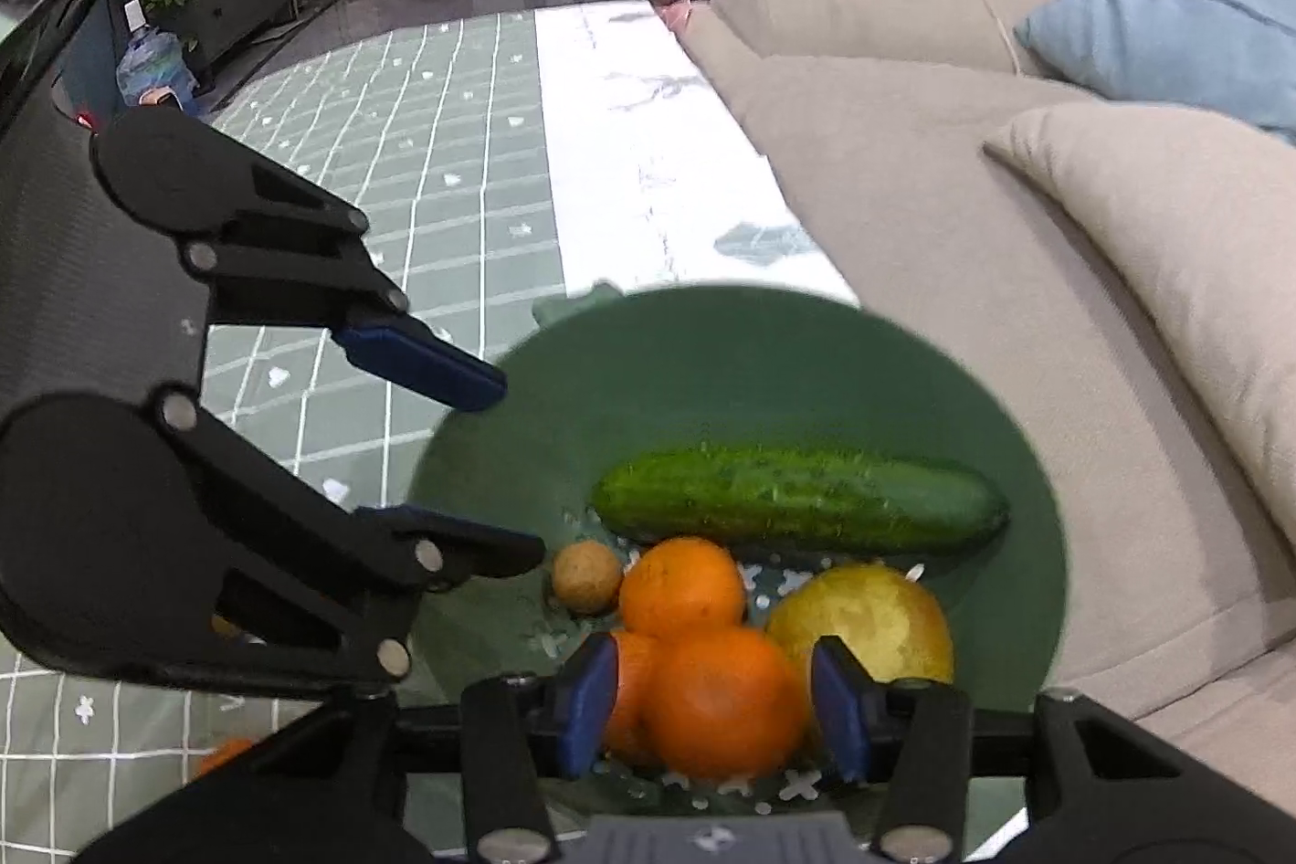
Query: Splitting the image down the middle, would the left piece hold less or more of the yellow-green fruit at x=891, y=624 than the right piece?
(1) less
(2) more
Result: (1) less
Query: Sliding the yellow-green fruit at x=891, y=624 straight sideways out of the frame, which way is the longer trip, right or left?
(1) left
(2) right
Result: (1) left
